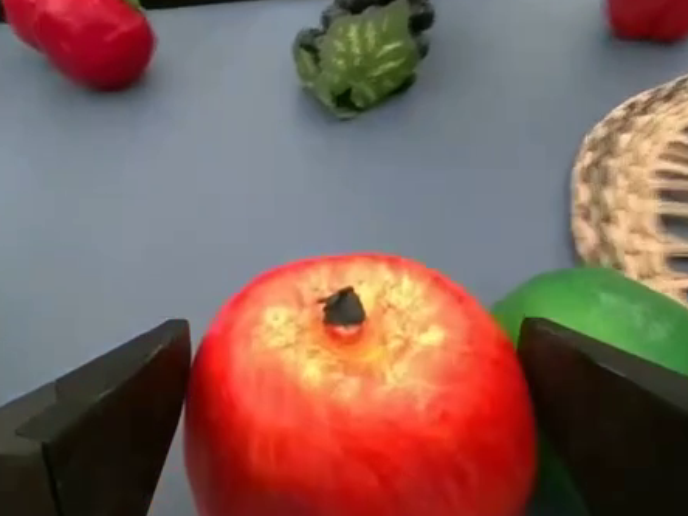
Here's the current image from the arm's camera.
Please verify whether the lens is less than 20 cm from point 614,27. No.
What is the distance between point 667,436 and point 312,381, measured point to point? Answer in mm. 51 mm.
